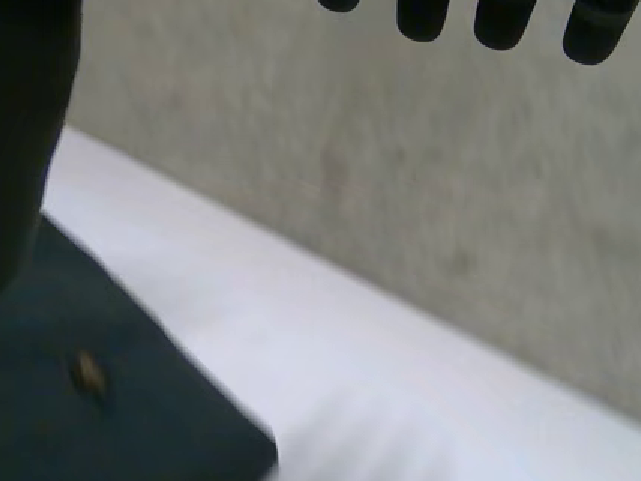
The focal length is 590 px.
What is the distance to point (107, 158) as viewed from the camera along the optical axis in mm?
759

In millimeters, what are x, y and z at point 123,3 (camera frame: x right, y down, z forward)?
(-264, -318, 791)

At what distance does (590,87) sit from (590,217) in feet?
0.419

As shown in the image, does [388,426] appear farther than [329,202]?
No

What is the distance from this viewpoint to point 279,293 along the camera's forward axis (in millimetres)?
577

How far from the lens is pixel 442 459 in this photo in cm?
41.1

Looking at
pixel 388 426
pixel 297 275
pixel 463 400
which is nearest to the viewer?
pixel 388 426

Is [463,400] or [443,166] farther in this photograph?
[443,166]

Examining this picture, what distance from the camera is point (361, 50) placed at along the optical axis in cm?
67.2

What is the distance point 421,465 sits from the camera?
39.2cm

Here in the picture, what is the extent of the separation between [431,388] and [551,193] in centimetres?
24.8

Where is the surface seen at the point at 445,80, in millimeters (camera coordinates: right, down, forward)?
(134, -172, 639)

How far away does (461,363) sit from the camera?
593 mm

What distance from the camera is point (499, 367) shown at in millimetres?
620

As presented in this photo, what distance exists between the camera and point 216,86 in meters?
0.750

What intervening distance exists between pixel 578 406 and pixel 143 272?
45.1cm

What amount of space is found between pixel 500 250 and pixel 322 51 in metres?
0.304

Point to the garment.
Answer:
(3, 462)
